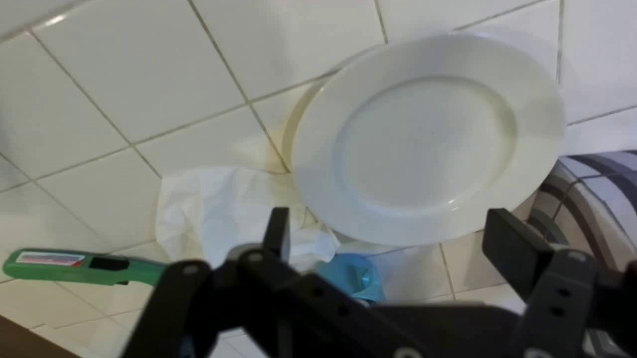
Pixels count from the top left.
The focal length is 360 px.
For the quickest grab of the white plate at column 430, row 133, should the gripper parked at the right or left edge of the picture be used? right
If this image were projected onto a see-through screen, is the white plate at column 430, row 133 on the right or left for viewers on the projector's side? right
